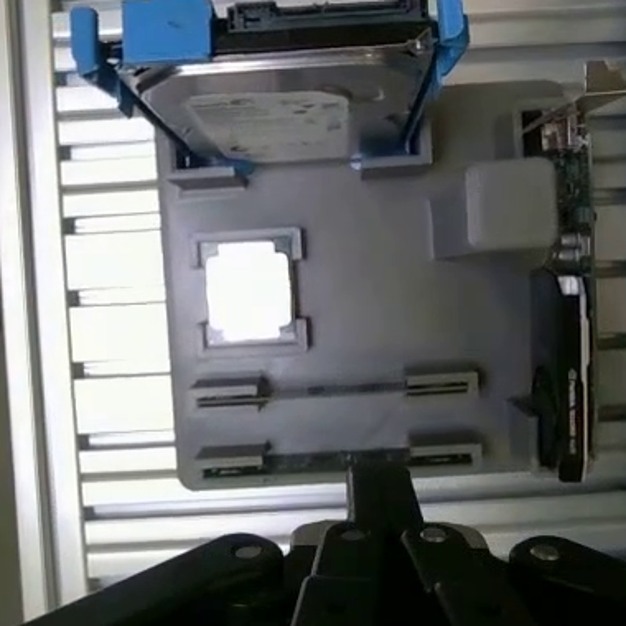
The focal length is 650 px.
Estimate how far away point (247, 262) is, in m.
0.331
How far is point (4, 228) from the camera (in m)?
0.352
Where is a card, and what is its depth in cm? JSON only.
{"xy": [567, 378], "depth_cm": 27.3}
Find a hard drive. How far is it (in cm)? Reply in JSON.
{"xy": [282, 109], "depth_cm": 24.0}
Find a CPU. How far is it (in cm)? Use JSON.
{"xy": [249, 292], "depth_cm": 33.1}
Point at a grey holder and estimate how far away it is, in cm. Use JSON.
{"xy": [364, 315], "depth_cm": 34.3}
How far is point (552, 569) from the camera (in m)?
0.097
